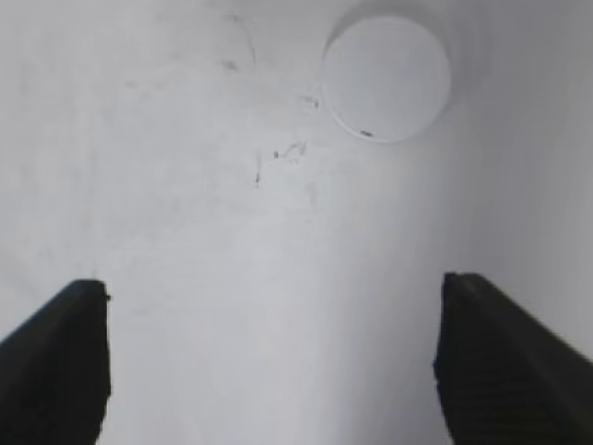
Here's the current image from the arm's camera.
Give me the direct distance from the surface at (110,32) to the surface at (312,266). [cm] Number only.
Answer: 10.3
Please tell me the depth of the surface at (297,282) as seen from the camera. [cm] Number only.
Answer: 23.8
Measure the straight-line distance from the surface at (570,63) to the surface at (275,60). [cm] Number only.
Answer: 8.7
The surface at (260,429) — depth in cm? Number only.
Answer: 26.7
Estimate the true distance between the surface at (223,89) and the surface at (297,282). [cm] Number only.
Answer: 7.3
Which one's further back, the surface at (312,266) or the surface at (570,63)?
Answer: surface at (312,266)
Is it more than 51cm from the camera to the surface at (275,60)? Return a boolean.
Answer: false
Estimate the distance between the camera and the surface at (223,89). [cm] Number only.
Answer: 21.3
